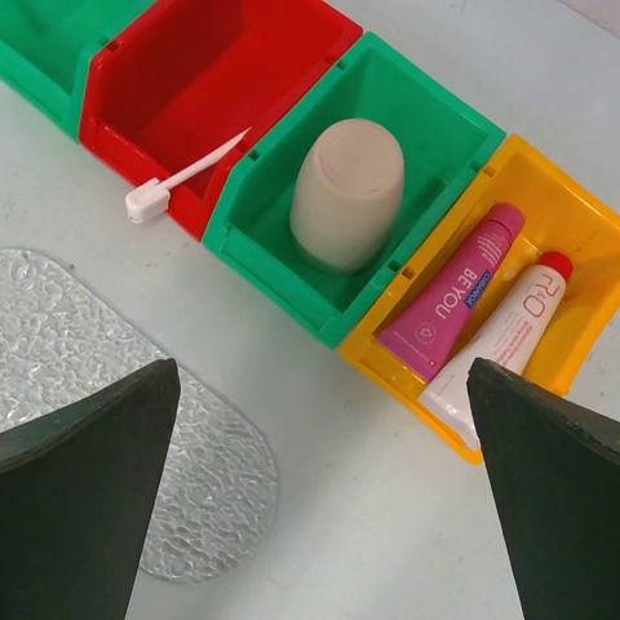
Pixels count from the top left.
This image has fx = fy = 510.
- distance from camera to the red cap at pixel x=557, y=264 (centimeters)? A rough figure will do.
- 36 cm.
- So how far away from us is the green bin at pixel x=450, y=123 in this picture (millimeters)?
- 348 mm.
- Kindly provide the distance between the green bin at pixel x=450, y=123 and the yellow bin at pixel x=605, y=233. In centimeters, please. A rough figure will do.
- 13 cm.
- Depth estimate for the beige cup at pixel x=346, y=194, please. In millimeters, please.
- 284 mm.
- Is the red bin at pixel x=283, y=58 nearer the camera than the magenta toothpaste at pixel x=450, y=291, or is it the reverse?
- The magenta toothpaste.
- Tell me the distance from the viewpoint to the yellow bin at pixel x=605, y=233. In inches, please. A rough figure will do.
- 13 in.
